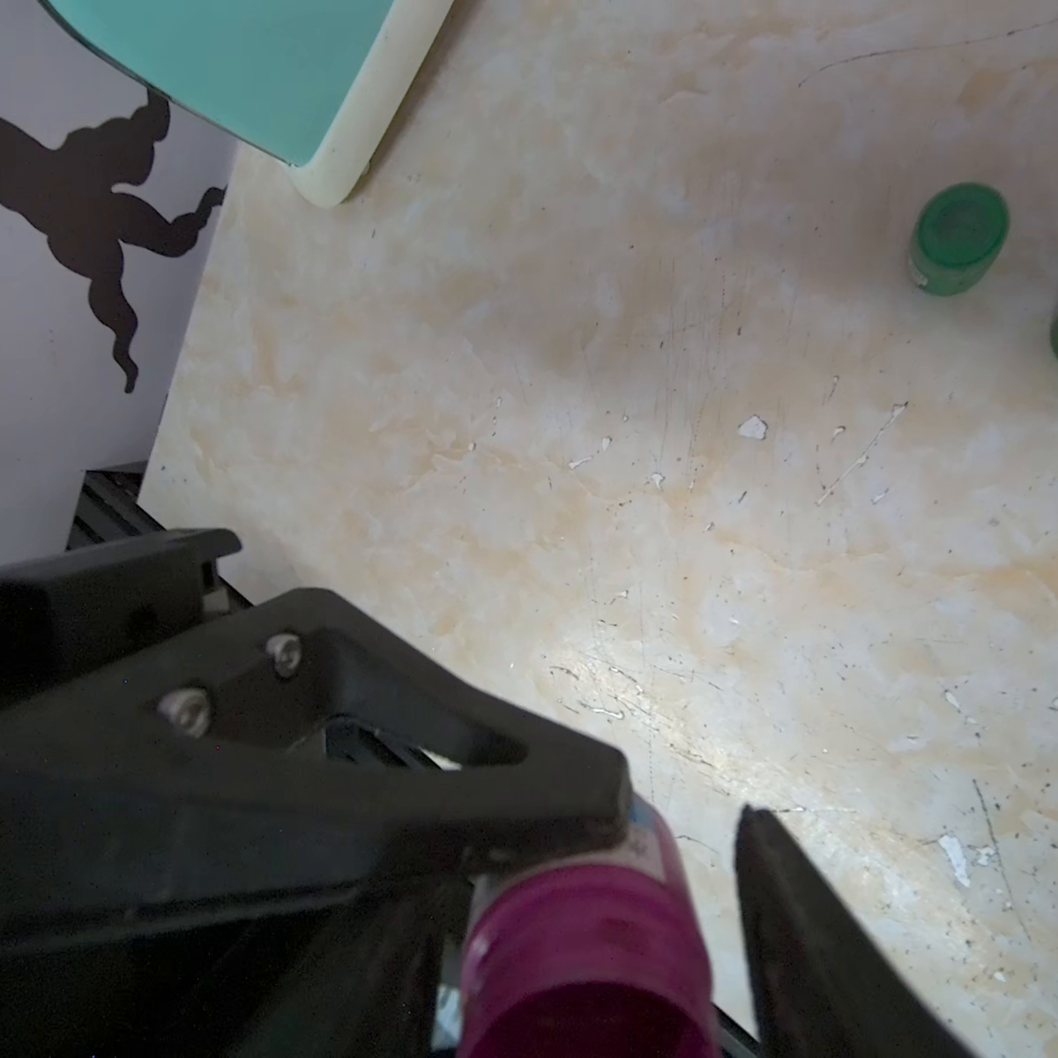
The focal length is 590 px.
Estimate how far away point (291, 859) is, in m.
0.075
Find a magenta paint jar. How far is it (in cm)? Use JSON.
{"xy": [605, 931], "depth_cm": 7.5}
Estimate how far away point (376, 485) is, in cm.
40.0
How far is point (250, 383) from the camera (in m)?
0.447
